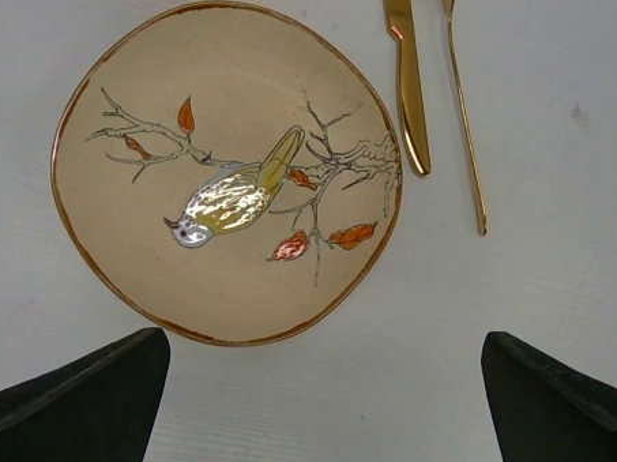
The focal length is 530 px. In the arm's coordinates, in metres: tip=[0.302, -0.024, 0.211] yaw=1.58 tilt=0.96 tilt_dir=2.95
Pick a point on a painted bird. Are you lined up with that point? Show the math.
Painted bird: pixel (228, 169)
Spot straight below the gripper: (252, 321)
Offset right in the image ~ -0.015 m
Offset up in the image ~ 0.093 m
Image right, in the arm's axes = (cos(yaw), sin(yaw)) = (cos(1.58), sin(1.58)) = (-0.009, 1.000)
Image up, in the arm's axes = (-sin(yaw), cos(yaw)) = (-1.000, -0.009)
Move = offset right * image right + offset up * image up = -0.015 * (-0.009, 1.000) + 0.093 * (-1.000, -0.009) = (-0.093, -0.016) m
New position = tip + move = (0.302, -0.024) + (-0.093, -0.016) = (0.209, -0.040) m
Distance to move = sqrt((-0.093)**2 + (-0.016)**2) = 0.094 m
Lined up (within 0.02 m)? 0.094 >= 0.02, so no
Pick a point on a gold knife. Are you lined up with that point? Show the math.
Gold knife: pixel (403, 67)
Spot straight below the gripper: (252, 321)
Offset right in the image ~ 0.100 m
Offset up in the image ~ 0.171 m
Image right, in the arm's axes = (cos(yaw), sin(yaw)) = (cos(1.58), sin(1.58)) = (-0.009, 1.000)
Image up, in the arm's axes = (-sin(yaw), cos(yaw)) = (-1.000, -0.009)
Move = offset right * image right + offset up * image up = 0.100 * (-0.009, 1.000) + 0.171 * (-1.000, -0.009) = (-0.172, 0.098) m
New position = tip + move = (0.302, -0.024) + (-0.172, 0.098) = (0.130, 0.074) m
Distance to move = sqrt((-0.172)**2 + 0.098**2) = 0.198 m
Lined up (within 0.02 m)? 0.198 >= 0.02, so no
